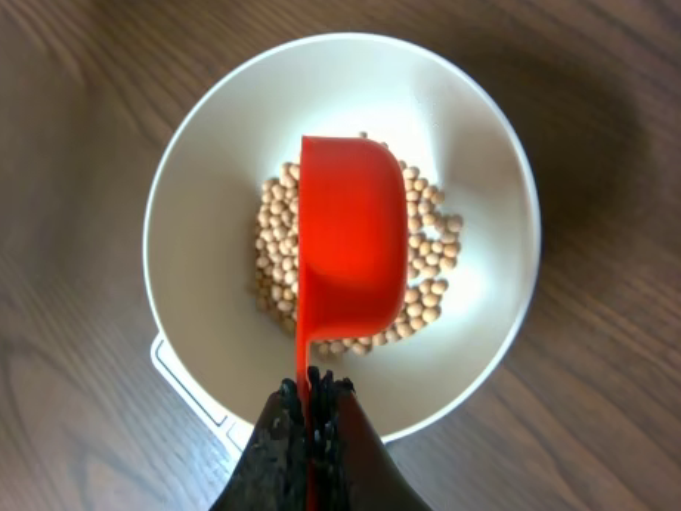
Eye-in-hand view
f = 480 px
The surface at column 398, row 123 lies at roughly 23.6 cm from the camera.
The depth of the surface at column 226, row 19 is 33.6 cm.
Going straight from the surface at column 226, row 19 to the surface at column 414, row 194 covers 20.4 cm.
Between the surface at column 398, row 123 and the surface at column 562, row 369, the distance is 15.2 cm.
The surface at column 646, row 318 is at a depth of 24.9 cm.
The surface at column 650, row 473 lies at roughly 24.3 cm from the camera.
From the viewpoint of this photo, the surface at column 268, row 272 is 26.0 cm away.
